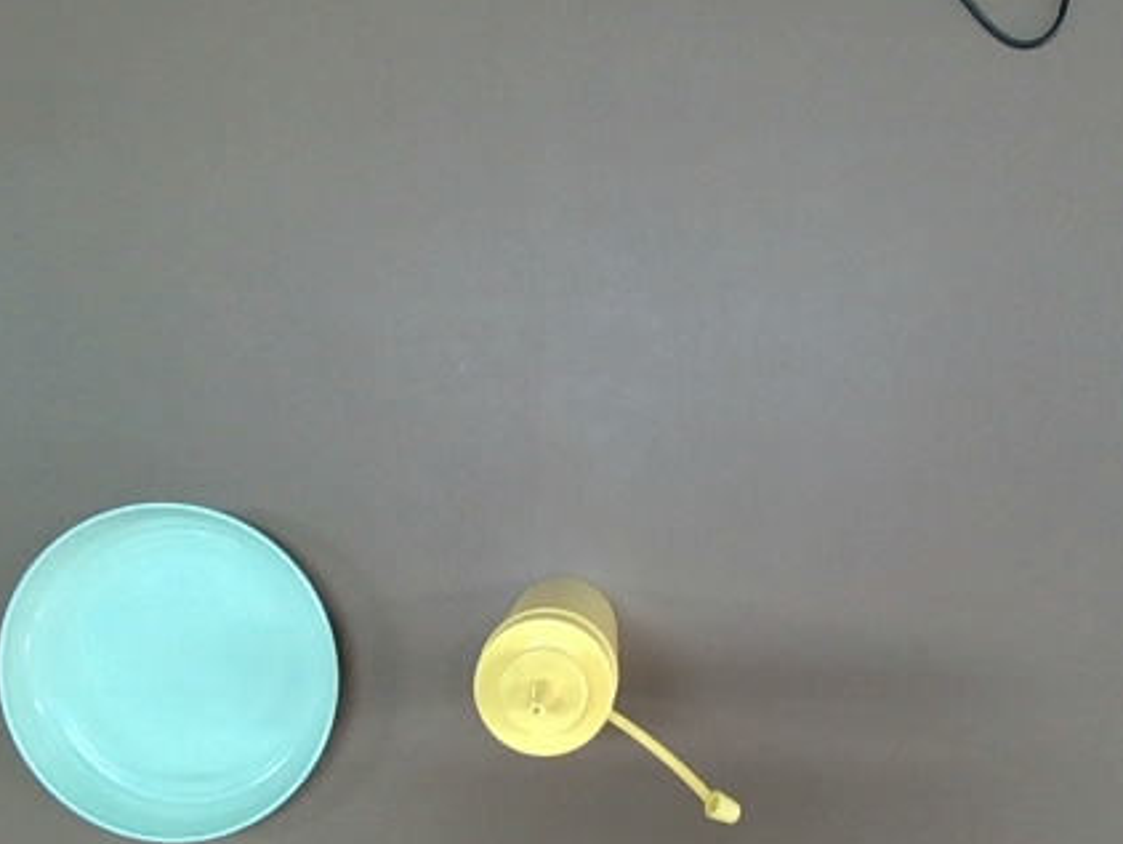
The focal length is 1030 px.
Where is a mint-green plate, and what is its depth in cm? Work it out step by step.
Location: (166, 645)
Endpoints: (168, 504), (168, 840)
Span in pixels = 840 - 504 = 336 px
True span: about 19.6 cm
Depth = focal length * true span / span in pixels = 1030 * 19.6 / 336 = 60.1 cm
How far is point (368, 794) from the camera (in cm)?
61.8
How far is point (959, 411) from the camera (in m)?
0.60
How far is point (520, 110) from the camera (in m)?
0.59
